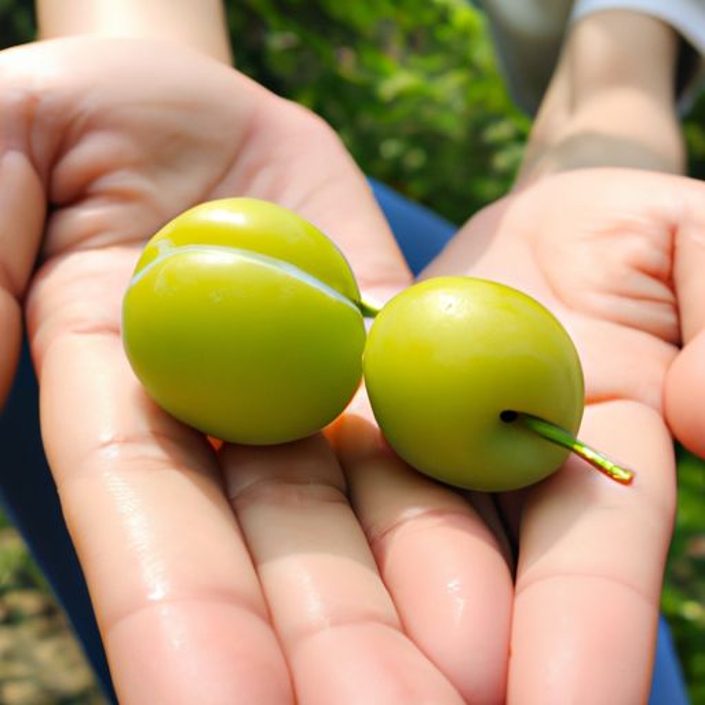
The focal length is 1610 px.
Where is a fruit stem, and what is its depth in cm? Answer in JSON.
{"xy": [572, 445], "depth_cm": 25.2}
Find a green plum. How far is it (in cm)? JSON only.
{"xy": [244, 322], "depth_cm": 25.1}
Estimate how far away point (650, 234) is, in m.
0.31
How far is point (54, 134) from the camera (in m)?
0.31
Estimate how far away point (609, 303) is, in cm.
30.3
